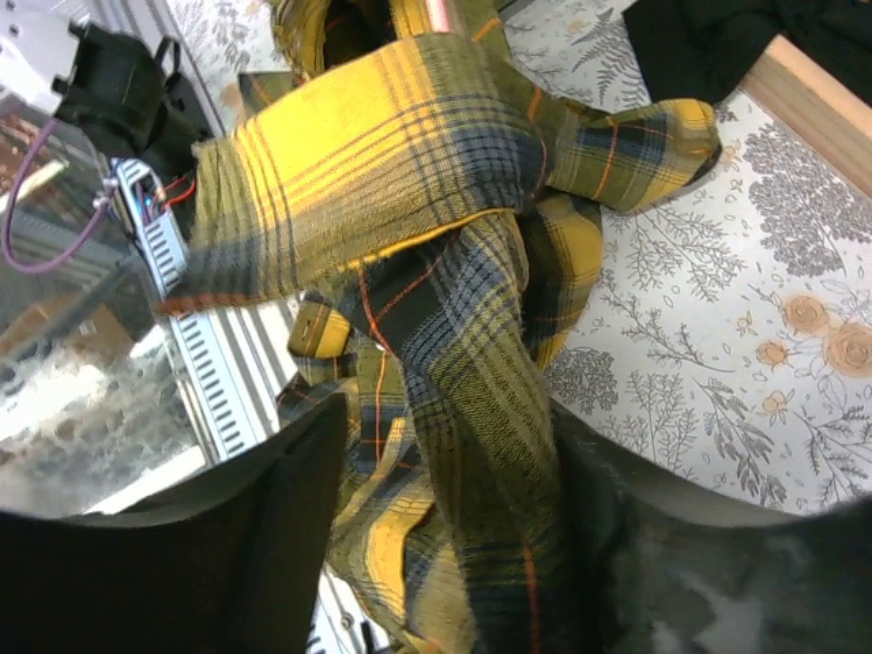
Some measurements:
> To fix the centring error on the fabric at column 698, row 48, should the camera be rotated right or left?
Right.
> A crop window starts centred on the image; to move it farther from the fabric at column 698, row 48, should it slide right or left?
Left.
